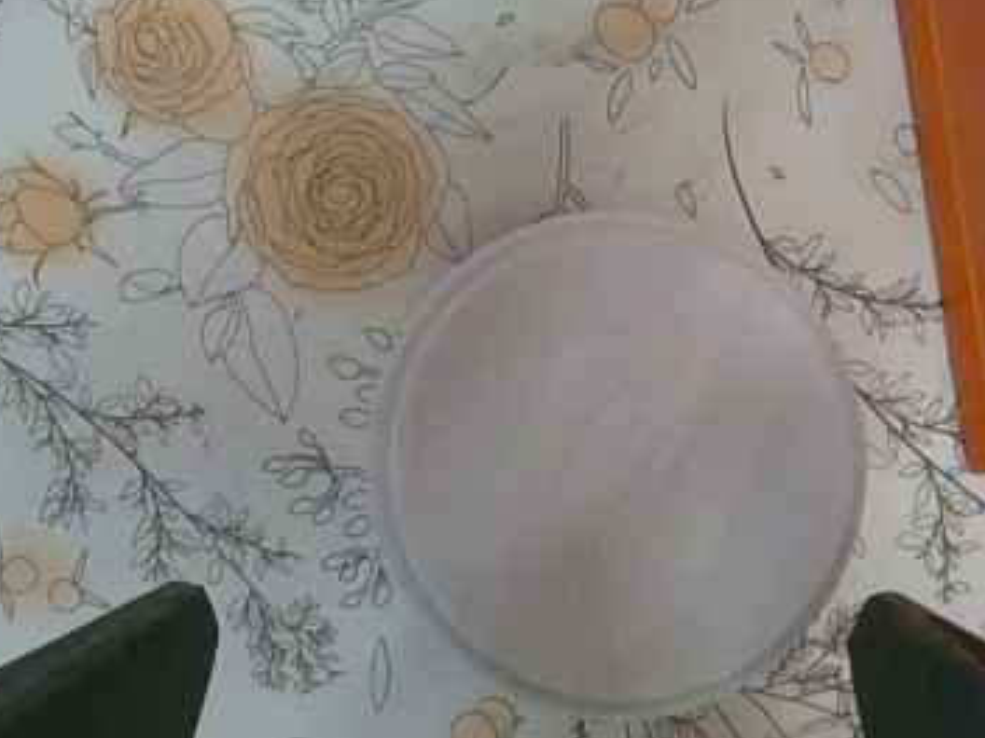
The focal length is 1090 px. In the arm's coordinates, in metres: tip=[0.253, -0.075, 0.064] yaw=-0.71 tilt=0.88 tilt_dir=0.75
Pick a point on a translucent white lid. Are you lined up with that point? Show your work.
Translucent white lid: at (617, 440)
Spot straight below the gripper: (519, 620)
Offset right in the image ~ 0.011 m
Offset up in the image ~ 0.024 m
Image right, in the arm's axes = (cos(yaw), sin(yaw)) = (cos(-0.71), sin(-0.71)) = (0.758, -0.652)
Image up, in the arm's axes = (-sin(yaw), cos(yaw)) = (0.652, 0.758)
Move = offset right * image right + offset up * image up = 0.011 * (0.758, -0.652) + 0.024 * (0.652, 0.758) = (0.024, 0.011) m
New position = tip + move = (0.253, -0.075) + (0.024, 0.011) = (0.277, -0.064) m
Length of the move = sqrt(0.024**2 + 0.011**2) = 0.026 m
Lined up (within 0.02 m)? 0.026 >= 0.02, so no
